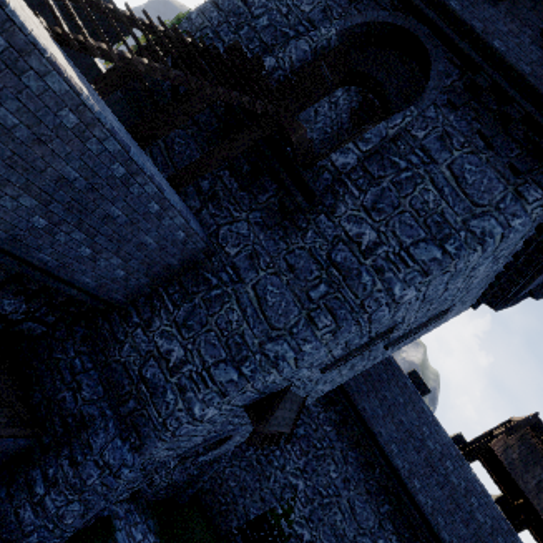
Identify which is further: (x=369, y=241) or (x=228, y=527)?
(x=228, y=527)

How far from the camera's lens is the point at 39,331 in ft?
39.6

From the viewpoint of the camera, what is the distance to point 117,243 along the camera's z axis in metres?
9.69

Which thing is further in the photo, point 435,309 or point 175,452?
point 435,309

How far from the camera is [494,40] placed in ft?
40.1

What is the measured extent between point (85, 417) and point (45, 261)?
4072mm

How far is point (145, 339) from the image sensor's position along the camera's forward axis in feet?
39.6

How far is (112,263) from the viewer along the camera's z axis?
10.2 metres

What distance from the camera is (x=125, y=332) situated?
1219cm

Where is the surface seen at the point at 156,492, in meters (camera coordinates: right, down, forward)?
(-4.04, 7.59, 18.27)

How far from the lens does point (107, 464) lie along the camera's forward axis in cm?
1081

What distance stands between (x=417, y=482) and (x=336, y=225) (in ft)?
49.7

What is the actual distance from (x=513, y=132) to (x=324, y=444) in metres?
16.5

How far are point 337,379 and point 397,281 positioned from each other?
25.8ft

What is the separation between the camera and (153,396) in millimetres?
11688

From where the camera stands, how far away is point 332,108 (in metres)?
19.6

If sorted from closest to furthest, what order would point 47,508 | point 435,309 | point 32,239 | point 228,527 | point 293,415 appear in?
1. point 32,239
2. point 47,508
3. point 435,309
4. point 293,415
5. point 228,527

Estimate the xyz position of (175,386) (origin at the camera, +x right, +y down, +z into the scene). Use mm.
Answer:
(-2184, 2520, 11677)

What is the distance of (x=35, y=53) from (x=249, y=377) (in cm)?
797

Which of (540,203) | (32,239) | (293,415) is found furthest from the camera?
(293,415)

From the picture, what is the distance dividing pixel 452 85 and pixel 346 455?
1683 cm

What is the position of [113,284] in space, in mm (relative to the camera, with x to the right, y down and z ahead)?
(-3410, 277, 11022)
